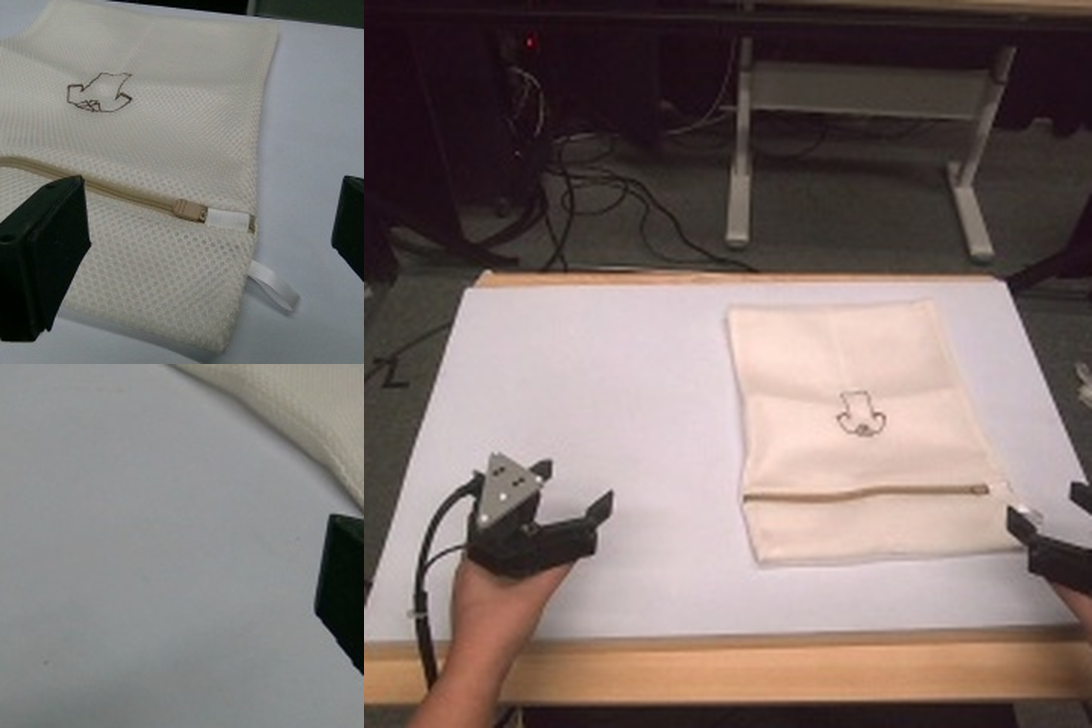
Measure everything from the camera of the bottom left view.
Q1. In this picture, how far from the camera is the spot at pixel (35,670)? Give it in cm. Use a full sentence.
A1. The distance from the camera to the spot at pixel (35,670) is 17.1 centimeters.

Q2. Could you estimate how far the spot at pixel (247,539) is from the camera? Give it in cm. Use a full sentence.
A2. In this image, the depth of the spot at pixel (247,539) is roughly 23.7 centimeters.

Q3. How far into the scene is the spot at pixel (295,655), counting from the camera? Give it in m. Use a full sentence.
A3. From the lens, the spot at pixel (295,655) is about 0.198 meters away.

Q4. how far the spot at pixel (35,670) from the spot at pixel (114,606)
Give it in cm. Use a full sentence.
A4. distance from the spot at pixel (35,670) to the spot at pixel (114,606) is roughly 4.1 centimeters

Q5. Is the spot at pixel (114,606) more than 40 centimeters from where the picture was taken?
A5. no

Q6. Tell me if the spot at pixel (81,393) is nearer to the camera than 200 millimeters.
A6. no

